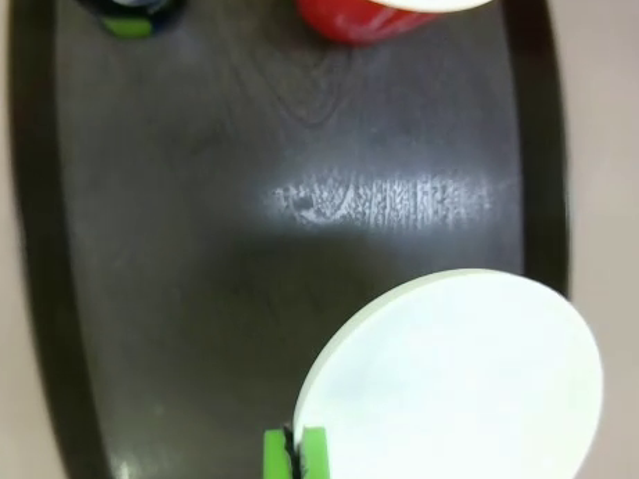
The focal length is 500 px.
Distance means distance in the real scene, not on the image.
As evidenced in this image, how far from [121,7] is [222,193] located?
103 mm

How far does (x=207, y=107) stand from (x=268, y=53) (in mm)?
41

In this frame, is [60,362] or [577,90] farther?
[577,90]

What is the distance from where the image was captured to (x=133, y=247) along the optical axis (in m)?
0.239

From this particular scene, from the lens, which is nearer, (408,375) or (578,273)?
(408,375)

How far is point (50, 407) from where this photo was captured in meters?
0.236

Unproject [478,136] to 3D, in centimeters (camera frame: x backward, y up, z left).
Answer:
(-27.2, 5.9, -9.1)

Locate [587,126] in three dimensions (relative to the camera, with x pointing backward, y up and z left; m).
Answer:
(-0.295, 0.075, -0.178)

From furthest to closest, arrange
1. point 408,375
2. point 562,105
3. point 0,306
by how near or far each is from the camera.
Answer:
point 562,105 → point 0,306 → point 408,375

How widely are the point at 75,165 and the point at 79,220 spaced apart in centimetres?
2.8

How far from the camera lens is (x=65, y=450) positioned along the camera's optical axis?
239 millimetres

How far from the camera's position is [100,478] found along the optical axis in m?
0.248

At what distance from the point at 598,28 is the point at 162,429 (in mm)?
379

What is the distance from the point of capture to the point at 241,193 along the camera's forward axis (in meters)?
0.248

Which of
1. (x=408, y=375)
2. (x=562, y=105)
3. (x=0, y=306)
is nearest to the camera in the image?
(x=408, y=375)

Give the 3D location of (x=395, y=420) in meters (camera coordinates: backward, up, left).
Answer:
(-0.152, -0.057, -0.025)

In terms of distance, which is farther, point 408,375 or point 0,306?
point 0,306

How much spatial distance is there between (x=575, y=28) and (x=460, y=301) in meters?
0.250

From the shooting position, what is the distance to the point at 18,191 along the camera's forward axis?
21.9 cm

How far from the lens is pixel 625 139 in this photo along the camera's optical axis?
0.306 m

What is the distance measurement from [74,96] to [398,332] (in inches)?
7.53

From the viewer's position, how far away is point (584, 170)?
298 mm

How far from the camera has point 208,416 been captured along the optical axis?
258 millimetres
